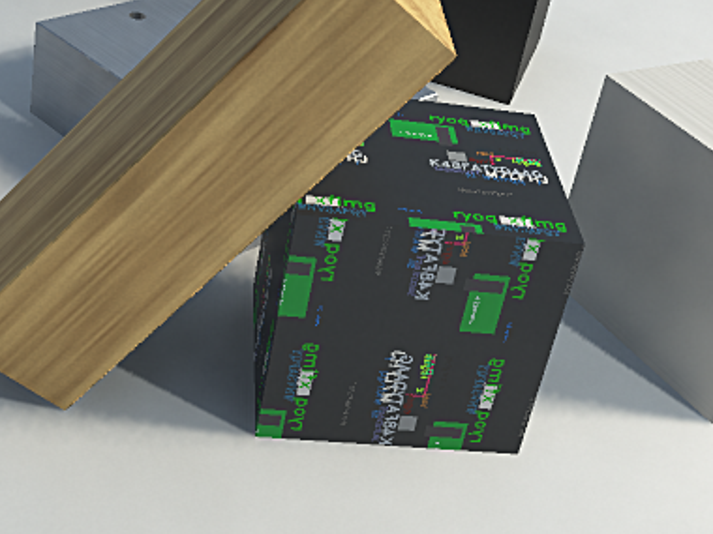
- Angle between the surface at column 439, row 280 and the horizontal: 90°
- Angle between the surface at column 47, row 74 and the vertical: 0°
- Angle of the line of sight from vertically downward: 56°
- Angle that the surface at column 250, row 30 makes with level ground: 55°
